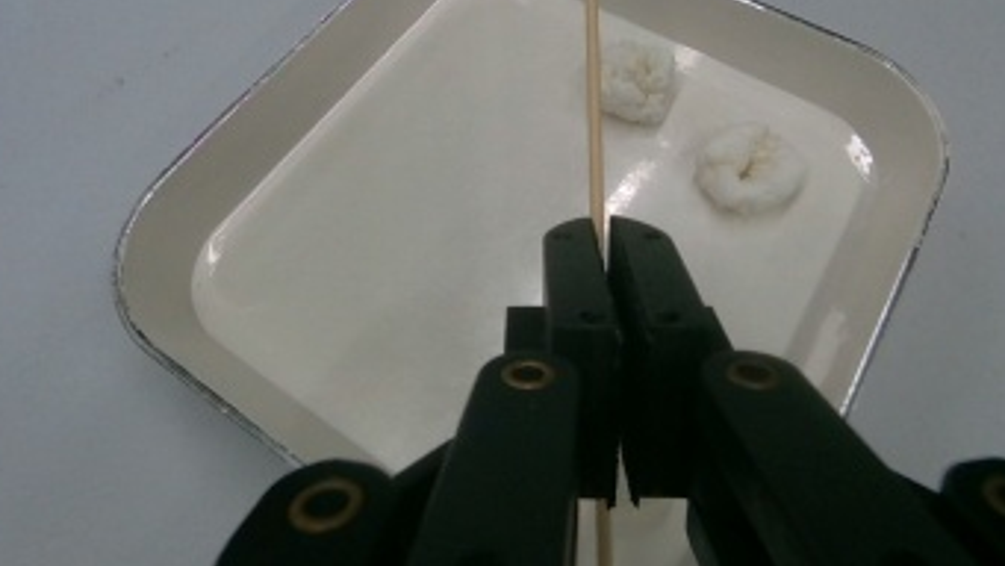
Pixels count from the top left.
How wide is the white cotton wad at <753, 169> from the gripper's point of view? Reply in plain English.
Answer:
Side to side, the width of the white cotton wad at <753, 169> is about 2cm.
